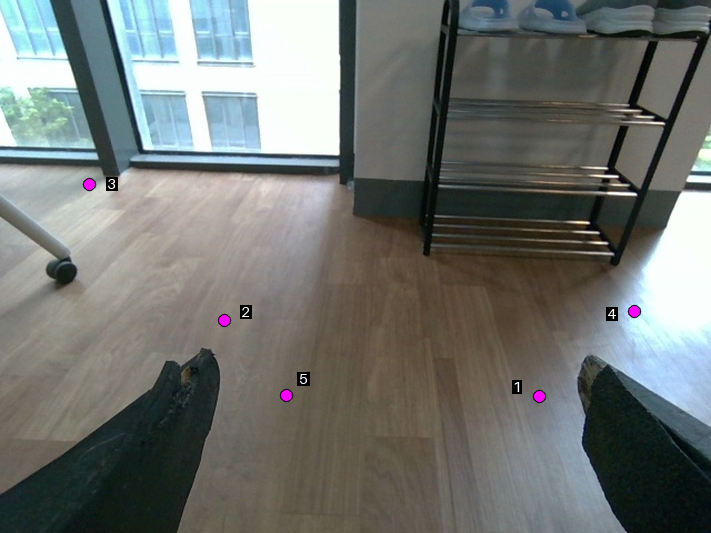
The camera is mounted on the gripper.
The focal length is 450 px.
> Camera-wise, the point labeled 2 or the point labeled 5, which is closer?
The point labeled 5
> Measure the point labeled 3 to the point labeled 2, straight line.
Approximately 966 mm
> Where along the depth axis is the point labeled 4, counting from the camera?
Approximately 911 mm
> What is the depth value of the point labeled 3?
Approximately 1490 mm
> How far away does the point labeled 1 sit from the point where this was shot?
Approximately 724 mm
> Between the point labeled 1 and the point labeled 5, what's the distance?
Approximately 416 mm
